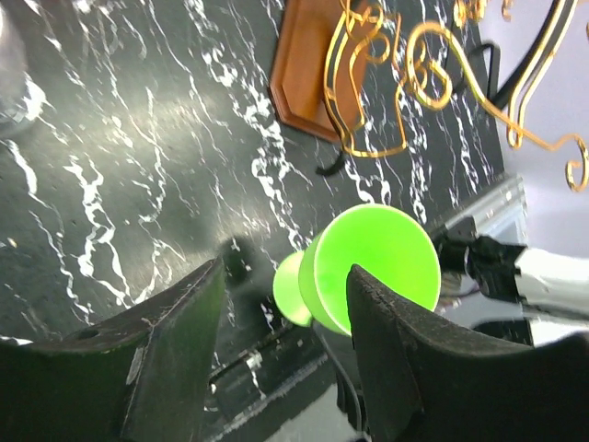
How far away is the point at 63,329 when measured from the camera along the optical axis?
0.35m

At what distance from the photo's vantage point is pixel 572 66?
0.60 meters

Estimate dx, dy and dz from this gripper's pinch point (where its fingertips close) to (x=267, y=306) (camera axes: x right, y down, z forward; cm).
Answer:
(-2.5, 8.8, 31.8)

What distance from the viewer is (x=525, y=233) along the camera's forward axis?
795 millimetres

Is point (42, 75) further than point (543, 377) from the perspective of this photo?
Yes

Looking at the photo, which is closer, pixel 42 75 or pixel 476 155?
pixel 42 75

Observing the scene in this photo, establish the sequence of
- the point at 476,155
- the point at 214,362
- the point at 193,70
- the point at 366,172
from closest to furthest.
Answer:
1. the point at 193,70
2. the point at 214,362
3. the point at 366,172
4. the point at 476,155

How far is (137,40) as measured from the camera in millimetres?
365

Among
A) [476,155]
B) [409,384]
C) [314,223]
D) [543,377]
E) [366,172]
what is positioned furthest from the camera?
[476,155]

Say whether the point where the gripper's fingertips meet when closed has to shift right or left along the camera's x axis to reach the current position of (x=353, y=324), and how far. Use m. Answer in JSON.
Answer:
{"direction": "right", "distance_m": 0.025}

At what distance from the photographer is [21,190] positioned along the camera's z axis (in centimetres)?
32.4

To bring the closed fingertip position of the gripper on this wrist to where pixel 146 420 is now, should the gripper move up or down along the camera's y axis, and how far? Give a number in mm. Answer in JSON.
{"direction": "down", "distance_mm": 20}

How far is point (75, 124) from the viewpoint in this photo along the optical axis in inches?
13.45

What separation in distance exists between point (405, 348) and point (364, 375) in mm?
44

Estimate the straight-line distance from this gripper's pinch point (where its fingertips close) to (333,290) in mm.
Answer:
132

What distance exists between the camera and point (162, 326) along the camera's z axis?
8.0cm

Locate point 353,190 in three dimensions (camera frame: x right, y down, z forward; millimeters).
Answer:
(96, -49, 530)

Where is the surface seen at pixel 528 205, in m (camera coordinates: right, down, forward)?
(0.521, -0.038, 0.773)

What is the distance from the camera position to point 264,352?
0.47m

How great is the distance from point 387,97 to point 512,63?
307mm

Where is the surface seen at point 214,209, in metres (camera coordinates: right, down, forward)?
(-0.085, -0.016, 0.421)

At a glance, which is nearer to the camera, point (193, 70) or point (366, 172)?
point (193, 70)

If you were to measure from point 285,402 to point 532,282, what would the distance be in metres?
0.38

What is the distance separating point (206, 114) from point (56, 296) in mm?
242

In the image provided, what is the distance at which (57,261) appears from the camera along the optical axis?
0.34 m

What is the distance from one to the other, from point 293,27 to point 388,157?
23.7cm

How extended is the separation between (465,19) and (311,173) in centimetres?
42.2
